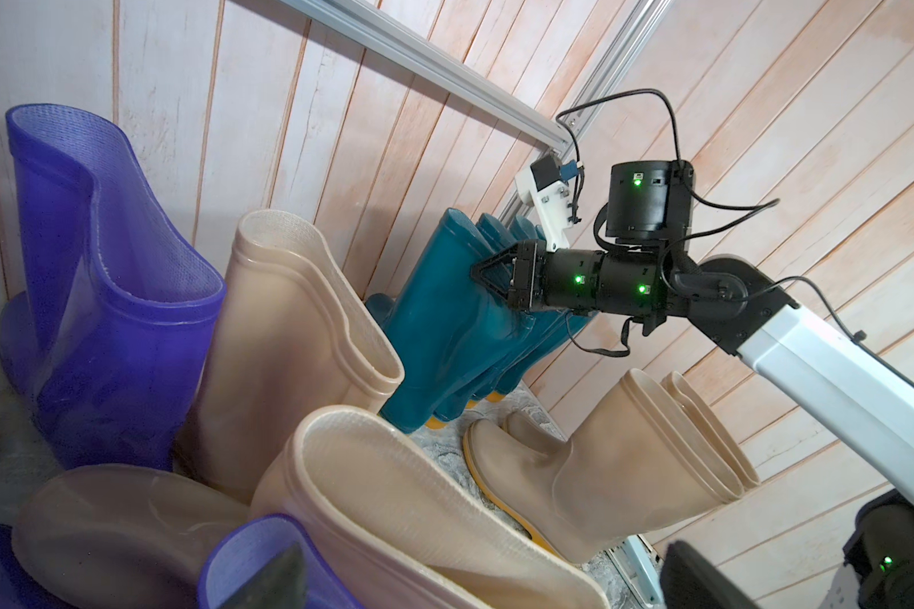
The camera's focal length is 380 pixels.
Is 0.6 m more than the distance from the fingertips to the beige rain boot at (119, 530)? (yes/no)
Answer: Yes
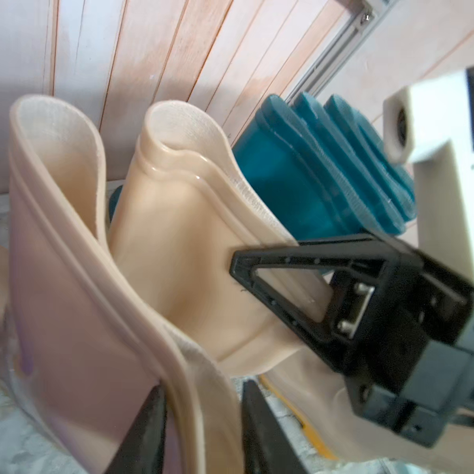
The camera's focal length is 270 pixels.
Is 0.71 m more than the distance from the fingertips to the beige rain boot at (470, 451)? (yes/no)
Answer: Yes
